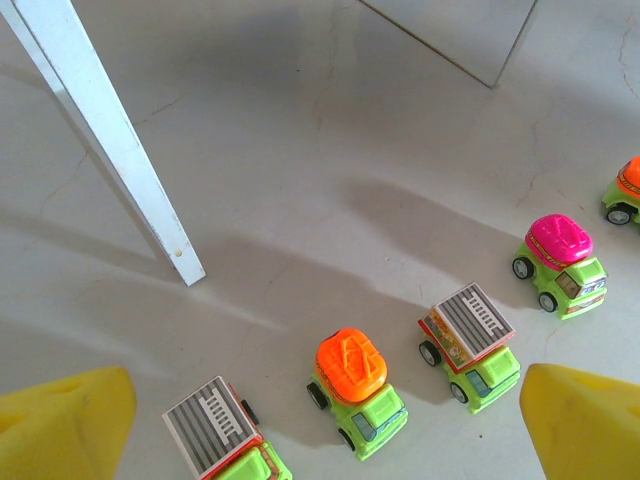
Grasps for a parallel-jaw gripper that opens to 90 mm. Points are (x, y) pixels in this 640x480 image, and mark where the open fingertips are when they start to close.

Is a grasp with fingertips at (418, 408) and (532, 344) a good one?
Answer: Yes

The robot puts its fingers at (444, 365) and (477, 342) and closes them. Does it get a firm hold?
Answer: No

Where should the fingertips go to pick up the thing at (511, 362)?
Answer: [[422, 293], [520, 421]]

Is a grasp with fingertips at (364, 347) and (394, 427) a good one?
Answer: No

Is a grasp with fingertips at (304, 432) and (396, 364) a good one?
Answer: Yes

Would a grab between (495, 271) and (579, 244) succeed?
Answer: Yes

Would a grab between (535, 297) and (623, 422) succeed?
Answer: No

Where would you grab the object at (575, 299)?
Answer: [[514, 227], [585, 328]]

